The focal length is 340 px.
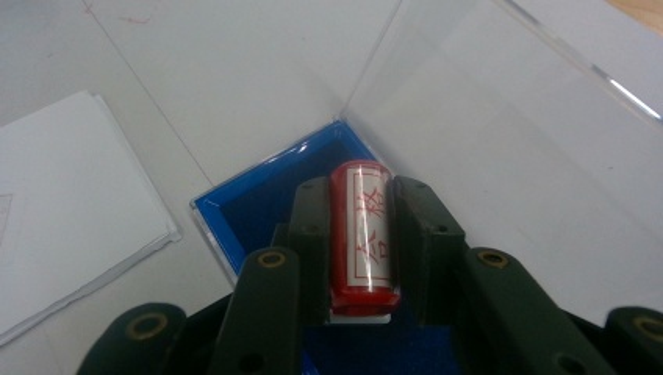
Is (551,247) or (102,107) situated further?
(102,107)

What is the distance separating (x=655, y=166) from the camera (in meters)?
0.19

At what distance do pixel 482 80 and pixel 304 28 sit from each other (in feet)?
0.39

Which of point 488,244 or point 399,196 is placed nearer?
point 399,196

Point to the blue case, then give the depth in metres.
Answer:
(258, 200), 0.154 metres

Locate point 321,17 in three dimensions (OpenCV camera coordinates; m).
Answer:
(-0.006, -0.114, 0.226)

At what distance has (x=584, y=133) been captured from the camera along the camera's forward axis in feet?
0.64

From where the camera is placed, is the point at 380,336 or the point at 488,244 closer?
the point at 380,336

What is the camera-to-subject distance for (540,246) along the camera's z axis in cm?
16.6

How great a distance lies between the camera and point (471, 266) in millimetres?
69

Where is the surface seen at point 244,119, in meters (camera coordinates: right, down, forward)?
(-0.048, -0.039, 0.190)

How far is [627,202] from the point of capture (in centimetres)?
17.8

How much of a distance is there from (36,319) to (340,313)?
0.448ft

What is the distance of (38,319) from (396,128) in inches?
7.48

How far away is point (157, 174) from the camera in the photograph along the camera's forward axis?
0.571 feet

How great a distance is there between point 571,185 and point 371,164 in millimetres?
136

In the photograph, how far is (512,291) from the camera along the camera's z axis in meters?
0.06

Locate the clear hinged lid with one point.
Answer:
(501,133)

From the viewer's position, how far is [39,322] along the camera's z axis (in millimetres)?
143
